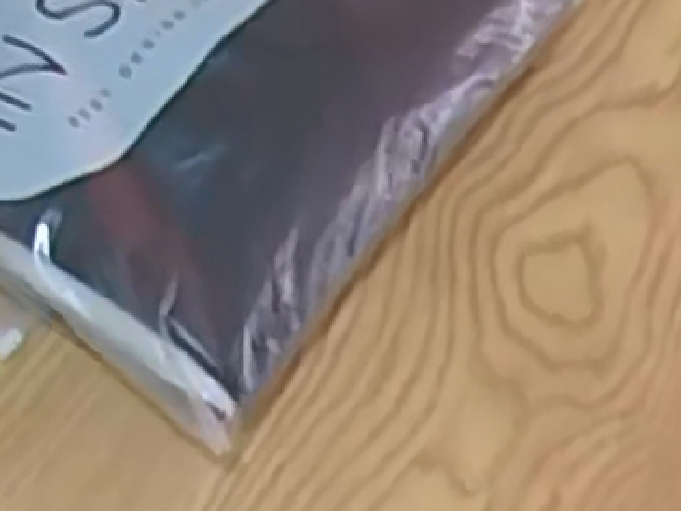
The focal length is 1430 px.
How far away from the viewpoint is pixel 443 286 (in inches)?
23.03

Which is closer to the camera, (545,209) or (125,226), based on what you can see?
(125,226)

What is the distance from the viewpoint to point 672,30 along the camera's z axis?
2.189ft

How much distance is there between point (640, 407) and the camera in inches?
22.42

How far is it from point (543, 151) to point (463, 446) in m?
0.15

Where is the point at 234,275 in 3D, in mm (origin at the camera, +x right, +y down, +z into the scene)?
(-40, 7, 531)

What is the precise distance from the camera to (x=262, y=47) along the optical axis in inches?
22.79

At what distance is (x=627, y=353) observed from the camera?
0.58 meters

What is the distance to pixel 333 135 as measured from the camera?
57.1cm

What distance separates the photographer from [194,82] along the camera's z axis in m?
0.56

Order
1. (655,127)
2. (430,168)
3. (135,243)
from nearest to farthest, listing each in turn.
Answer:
(135,243) → (430,168) → (655,127)

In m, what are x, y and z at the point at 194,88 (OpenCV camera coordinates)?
(-0.058, -0.066, 0.562)

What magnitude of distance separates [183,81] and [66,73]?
47mm

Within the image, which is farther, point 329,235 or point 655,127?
point 655,127

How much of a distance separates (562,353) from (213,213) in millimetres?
152

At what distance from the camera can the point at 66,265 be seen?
0.53 meters

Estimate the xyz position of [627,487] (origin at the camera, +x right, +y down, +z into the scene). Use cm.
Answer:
(10.8, 8.8, 54.7)

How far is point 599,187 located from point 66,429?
249mm

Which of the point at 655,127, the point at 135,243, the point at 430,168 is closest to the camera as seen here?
the point at 135,243

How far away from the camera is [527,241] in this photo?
1.971ft

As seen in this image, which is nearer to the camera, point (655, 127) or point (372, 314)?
point (372, 314)

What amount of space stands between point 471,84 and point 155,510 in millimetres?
218

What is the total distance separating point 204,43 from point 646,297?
0.687ft
